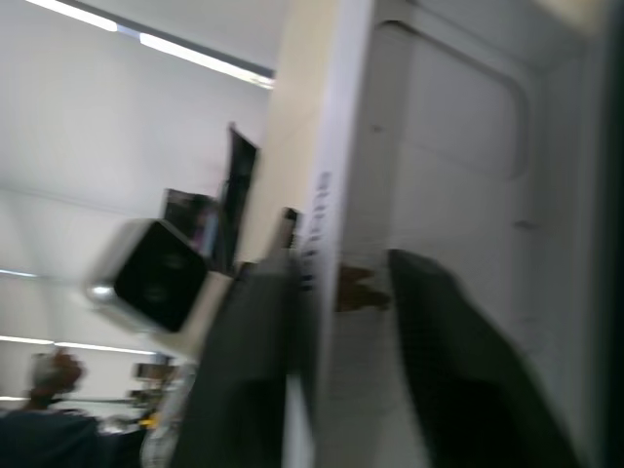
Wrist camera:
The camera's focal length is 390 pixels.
Is pixel (454, 298) at less than 5.5 centimeters from the camera? Return a boolean.
False
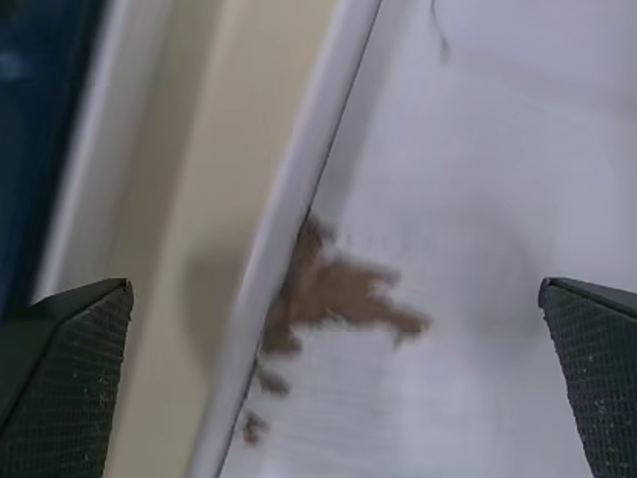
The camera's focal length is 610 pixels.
Is pixel (248, 74) at less than 28 centimeters from the camera? Return a boolean.
True
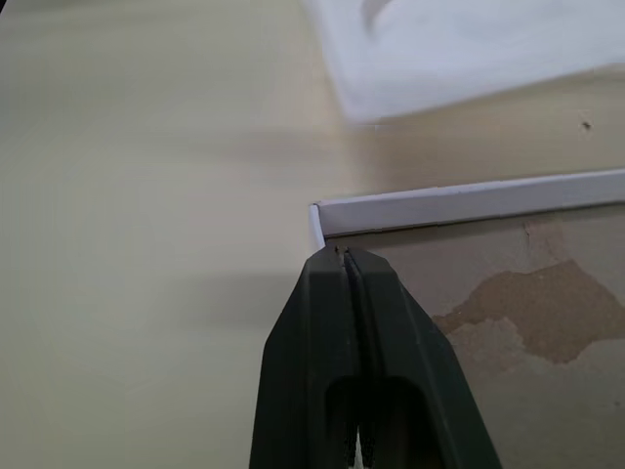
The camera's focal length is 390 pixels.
Is pixel (373, 275) at less than 6 centimeters from the camera? Return a boolean.
False
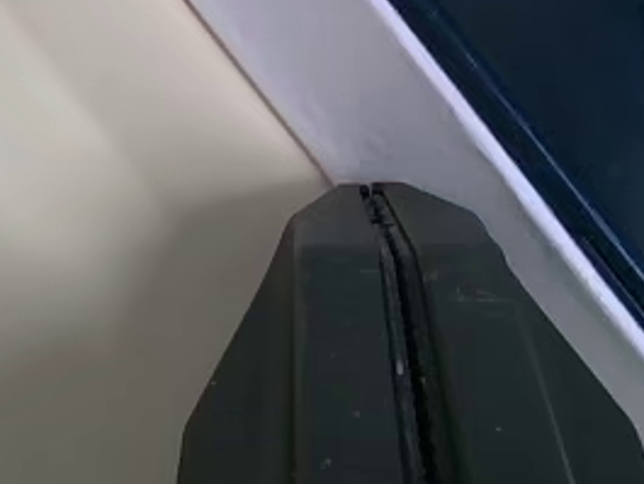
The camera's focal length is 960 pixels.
Is pixel (579, 387) at less than 4 centimeters from the camera? Return a boolean.
False
